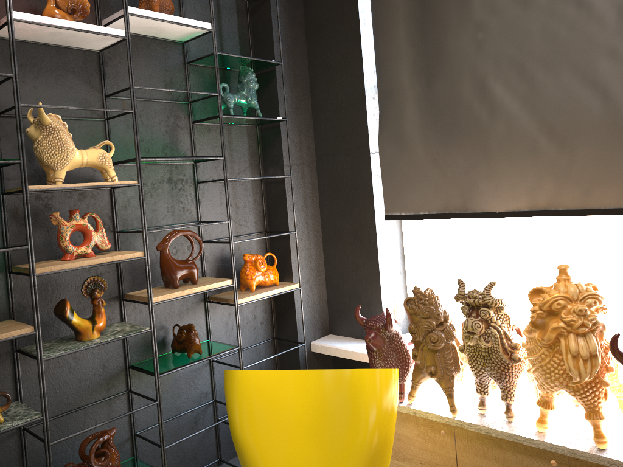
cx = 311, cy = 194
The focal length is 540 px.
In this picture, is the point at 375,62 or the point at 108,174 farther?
the point at 375,62

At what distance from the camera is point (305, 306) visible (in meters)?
3.36

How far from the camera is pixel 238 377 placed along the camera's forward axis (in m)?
1.93

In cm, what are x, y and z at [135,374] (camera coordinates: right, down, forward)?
(-88, 90, 270)

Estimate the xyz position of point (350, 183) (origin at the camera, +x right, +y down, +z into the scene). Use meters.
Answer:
(0.24, -0.07, 3.33)

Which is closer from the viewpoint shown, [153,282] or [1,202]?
[1,202]

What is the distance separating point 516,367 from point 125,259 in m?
1.71

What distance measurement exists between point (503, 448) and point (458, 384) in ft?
1.53

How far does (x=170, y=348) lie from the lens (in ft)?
9.36

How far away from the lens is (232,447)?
3120mm

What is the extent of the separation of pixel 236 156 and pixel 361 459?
1.94 metres

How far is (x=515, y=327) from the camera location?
231cm

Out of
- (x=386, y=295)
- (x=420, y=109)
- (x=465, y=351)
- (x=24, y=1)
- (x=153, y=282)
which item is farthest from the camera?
(x=386, y=295)

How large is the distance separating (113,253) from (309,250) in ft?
4.28

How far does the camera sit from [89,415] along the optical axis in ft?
8.27

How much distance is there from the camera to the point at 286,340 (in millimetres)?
3319

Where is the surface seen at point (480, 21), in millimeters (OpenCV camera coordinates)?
(846, -864, 2686)

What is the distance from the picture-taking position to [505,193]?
2.66 m

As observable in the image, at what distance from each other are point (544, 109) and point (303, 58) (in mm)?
1561

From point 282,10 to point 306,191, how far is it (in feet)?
3.73

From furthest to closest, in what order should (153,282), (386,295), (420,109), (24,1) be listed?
1. (386,295)
2. (420,109)
3. (153,282)
4. (24,1)

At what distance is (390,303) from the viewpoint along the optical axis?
10.8ft

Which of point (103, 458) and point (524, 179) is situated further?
point (524, 179)
